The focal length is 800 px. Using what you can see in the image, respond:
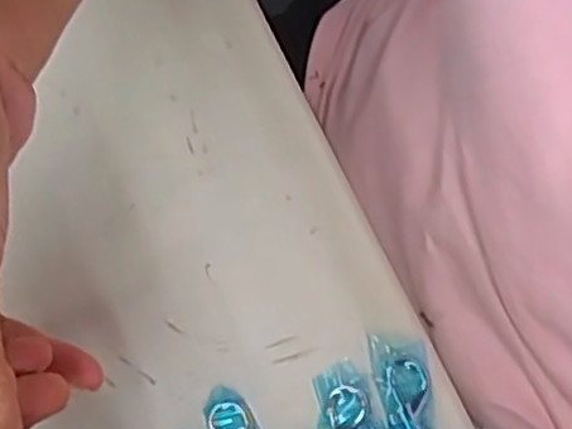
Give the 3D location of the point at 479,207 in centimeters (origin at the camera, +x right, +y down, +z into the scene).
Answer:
(7.3, -0.2, 30.9)

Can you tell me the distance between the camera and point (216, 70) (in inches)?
11.85

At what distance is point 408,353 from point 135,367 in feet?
0.30

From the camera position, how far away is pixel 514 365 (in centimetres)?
34.1

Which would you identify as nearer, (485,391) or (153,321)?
(153,321)

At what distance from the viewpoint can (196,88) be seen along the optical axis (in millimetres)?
299

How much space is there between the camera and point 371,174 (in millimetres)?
381

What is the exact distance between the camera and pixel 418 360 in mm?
268

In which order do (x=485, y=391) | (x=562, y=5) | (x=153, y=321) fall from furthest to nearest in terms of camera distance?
(x=485, y=391) > (x=153, y=321) > (x=562, y=5)

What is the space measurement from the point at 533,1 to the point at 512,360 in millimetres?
159

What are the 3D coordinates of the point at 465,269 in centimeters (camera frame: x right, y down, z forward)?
(7.4, 2.3, 33.6)

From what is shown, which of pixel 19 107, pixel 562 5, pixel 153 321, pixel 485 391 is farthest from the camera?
pixel 485 391

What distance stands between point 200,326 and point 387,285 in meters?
0.07

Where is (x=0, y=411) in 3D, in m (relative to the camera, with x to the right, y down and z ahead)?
(-0.064, 0.044, 0.176)

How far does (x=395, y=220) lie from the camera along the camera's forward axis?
36.7 cm

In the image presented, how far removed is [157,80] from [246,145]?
4.3cm

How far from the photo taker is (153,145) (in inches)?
11.53

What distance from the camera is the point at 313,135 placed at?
0.29 meters

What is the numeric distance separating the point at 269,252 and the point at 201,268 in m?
0.03

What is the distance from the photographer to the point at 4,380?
177 mm

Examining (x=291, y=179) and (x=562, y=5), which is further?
(x=291, y=179)

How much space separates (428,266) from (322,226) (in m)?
0.09
